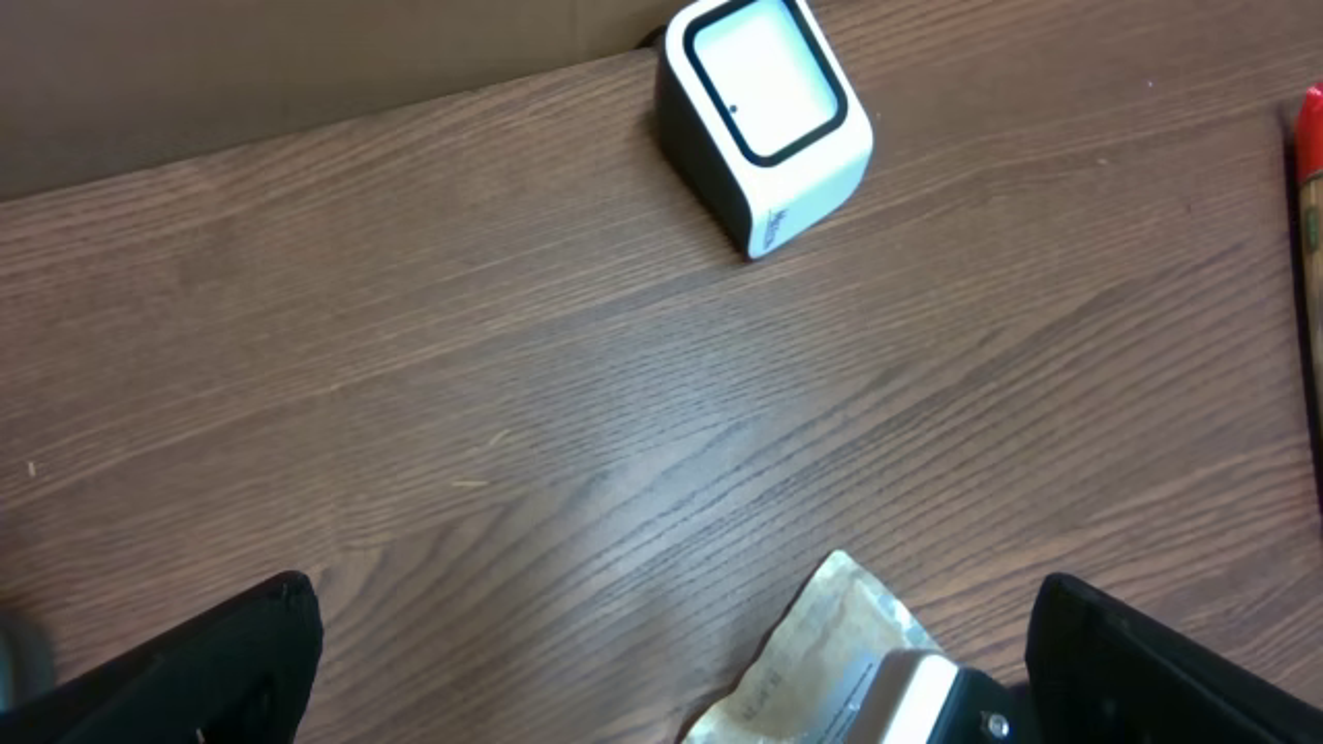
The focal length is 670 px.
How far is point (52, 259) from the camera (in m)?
0.368
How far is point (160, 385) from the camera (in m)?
0.355
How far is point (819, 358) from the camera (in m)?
0.396
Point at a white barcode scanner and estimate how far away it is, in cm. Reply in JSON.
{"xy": [765, 133], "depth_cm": 35.2}
